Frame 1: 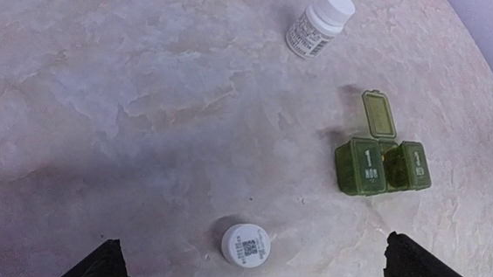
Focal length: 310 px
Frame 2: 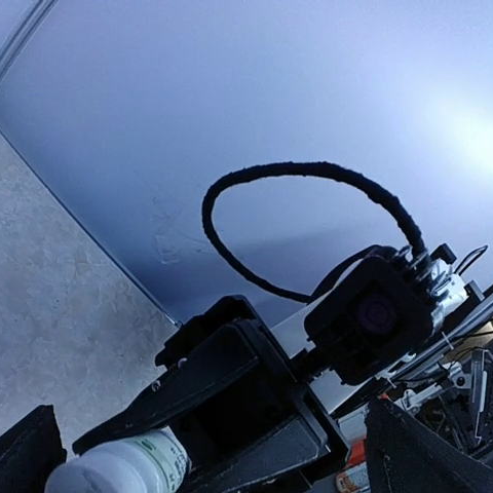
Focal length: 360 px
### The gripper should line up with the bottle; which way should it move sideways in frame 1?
right

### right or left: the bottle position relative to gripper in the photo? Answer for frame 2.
left

